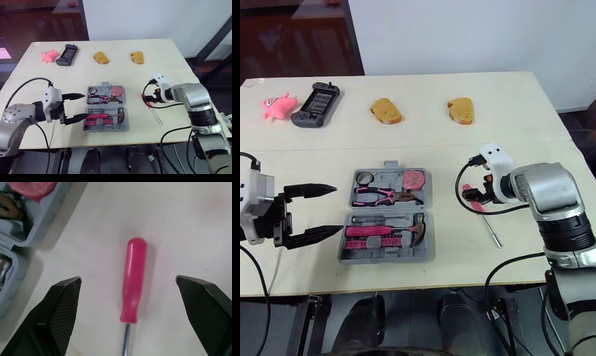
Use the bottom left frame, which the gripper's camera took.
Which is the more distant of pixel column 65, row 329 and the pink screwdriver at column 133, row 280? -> The pink screwdriver at column 133, row 280.
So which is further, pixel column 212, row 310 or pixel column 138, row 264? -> Pixel column 138, row 264.
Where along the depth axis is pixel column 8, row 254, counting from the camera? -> 6.1 in.
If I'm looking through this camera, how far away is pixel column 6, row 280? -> 6.1 in.
